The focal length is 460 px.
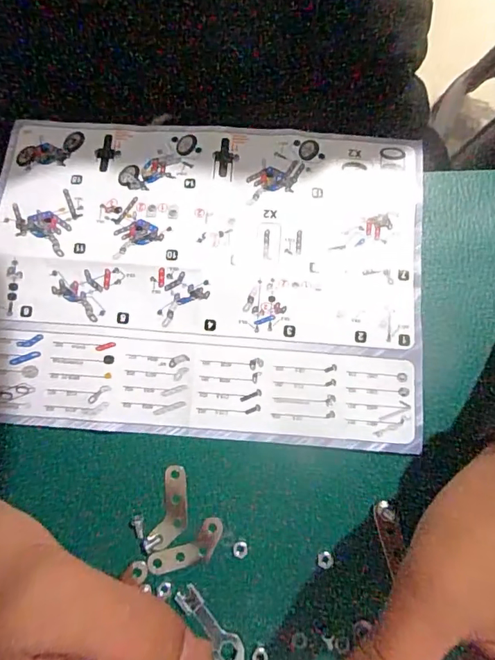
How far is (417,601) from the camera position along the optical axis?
0.492 feet

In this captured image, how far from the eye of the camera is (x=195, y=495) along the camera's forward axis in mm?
225

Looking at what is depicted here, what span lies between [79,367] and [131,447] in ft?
0.154

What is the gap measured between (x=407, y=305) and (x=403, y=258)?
0.083 ft

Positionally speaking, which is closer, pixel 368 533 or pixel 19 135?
pixel 368 533

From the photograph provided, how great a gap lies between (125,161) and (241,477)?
0.178 metres

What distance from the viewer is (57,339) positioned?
0.229 metres

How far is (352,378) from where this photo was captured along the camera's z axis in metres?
0.234

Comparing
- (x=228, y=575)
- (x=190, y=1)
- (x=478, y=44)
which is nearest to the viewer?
(x=228, y=575)

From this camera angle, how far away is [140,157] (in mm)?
250

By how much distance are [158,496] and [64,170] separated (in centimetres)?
17.7

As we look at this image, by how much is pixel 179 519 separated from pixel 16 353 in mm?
113

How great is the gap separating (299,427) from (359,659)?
99 mm

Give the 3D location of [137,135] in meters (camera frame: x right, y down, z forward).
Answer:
(-0.061, -0.108, 0.254)

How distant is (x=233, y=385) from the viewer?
231 millimetres

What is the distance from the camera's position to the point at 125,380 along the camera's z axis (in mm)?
227

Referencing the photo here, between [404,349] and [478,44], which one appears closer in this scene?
[404,349]

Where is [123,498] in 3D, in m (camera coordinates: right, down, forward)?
(-0.059, 0.080, 0.219)

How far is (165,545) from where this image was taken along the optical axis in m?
0.218

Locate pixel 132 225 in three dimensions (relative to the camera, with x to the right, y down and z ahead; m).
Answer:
(-0.060, -0.054, 0.238)

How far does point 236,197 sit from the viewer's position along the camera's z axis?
0.800 ft

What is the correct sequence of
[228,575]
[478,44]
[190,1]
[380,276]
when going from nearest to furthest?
1. [228,575]
2. [380,276]
3. [190,1]
4. [478,44]

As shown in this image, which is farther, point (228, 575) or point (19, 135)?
point (19, 135)
